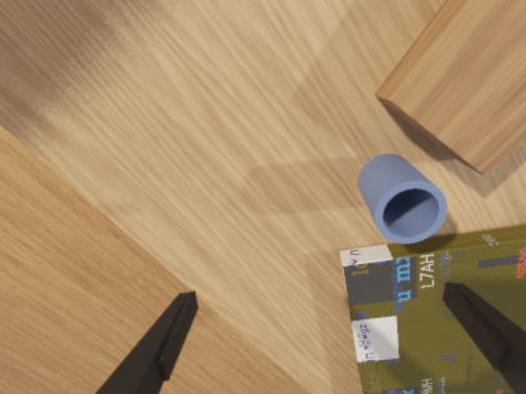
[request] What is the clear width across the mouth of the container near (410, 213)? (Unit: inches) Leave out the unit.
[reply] 1.3
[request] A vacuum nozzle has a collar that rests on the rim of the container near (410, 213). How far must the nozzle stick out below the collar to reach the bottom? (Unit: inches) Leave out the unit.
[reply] 1.9
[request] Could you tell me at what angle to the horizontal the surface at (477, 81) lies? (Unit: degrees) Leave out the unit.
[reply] 0
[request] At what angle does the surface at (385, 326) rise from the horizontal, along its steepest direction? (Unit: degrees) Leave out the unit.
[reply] 0
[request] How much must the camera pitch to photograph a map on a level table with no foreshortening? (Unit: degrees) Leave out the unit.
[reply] 25
